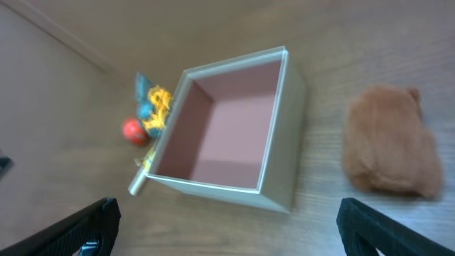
remaining fingertip advance to the brown plush	10 cm.
required lateral move for the brown plush	Right.
